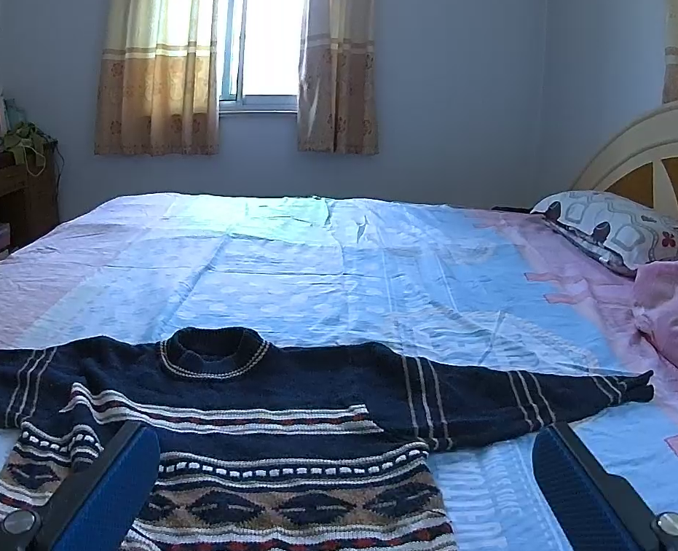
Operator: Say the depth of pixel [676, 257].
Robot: ~0.834 meters
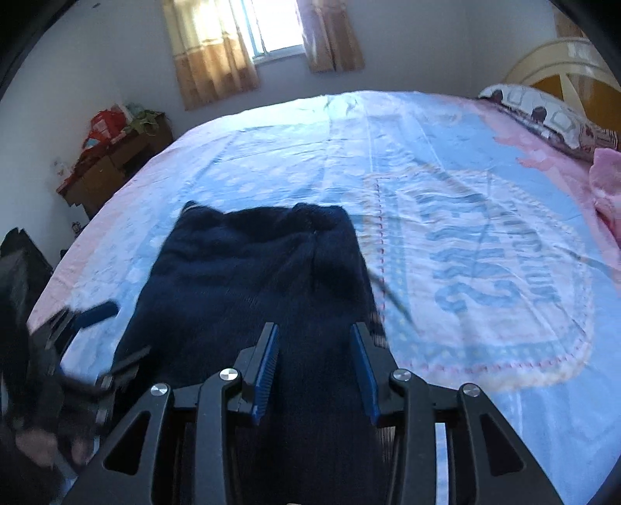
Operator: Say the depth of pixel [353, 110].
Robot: ~0.616 meters
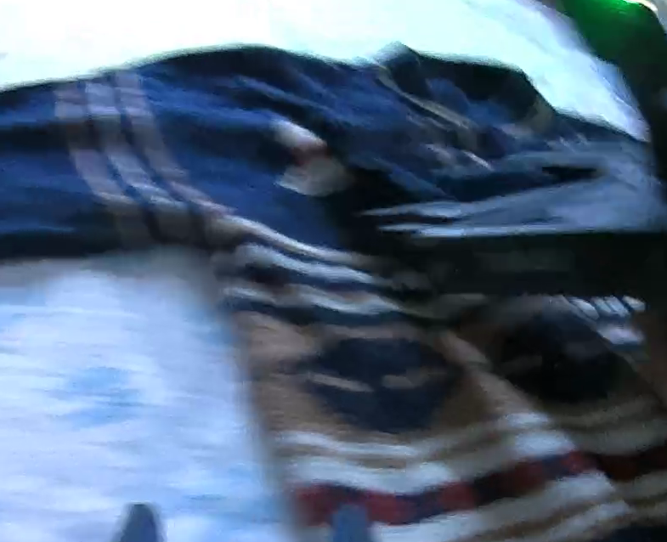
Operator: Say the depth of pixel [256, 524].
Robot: ~0.111 meters
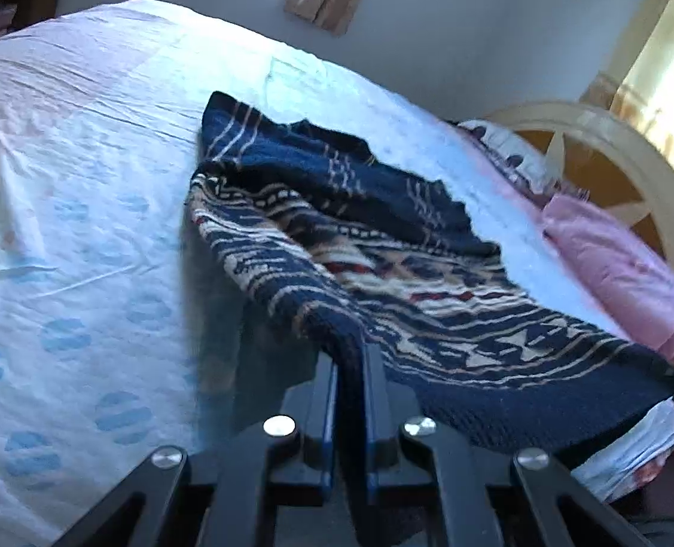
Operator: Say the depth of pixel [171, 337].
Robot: ~0.201 meters
